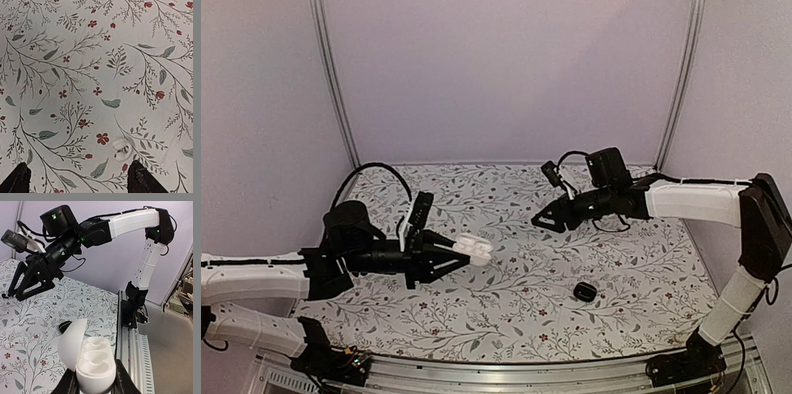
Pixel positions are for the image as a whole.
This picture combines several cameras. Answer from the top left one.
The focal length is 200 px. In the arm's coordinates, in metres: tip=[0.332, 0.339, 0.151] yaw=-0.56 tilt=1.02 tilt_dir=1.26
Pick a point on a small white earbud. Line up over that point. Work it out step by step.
Small white earbud: pixel (121, 149)
Spot straight below the gripper: (125, 170)
Error right in the picture: about -0.002 m
Error up in the picture: about 0.027 m
Picture right, in the arm's axes = (cos(yaw), sin(yaw)) = (cos(-0.56), sin(-0.56)) = (0.847, -0.531)
Picture up, in the arm's axes = (-sin(yaw), cos(yaw)) = (0.531, 0.847)
Move = error right * picture right + error up * picture up = -0.002 * (0.847, -0.531) + 0.027 * (0.531, 0.847) = (0.013, 0.024) m
Target = tip + move = (0.332, 0.339) + (0.013, 0.024) = (0.345, 0.363) m
Distance to move = sqrt(0.013^2 + 0.024^2) = 0.027 m
Lined up before moving (within 0.02 m)? 0.027 >= 0.02, so no
